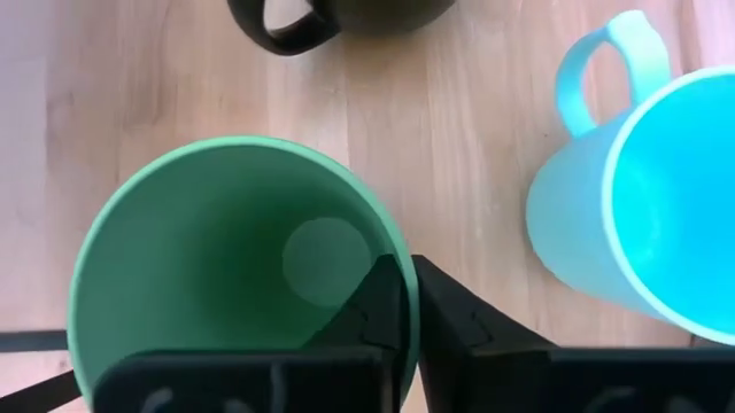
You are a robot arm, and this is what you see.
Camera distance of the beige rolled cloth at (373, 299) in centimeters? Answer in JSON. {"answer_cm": null}
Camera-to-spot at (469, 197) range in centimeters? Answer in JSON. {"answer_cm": 20.6}
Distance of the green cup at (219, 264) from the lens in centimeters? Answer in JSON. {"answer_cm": 13.9}
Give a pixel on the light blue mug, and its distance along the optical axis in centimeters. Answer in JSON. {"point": [637, 195], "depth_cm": 19.4}
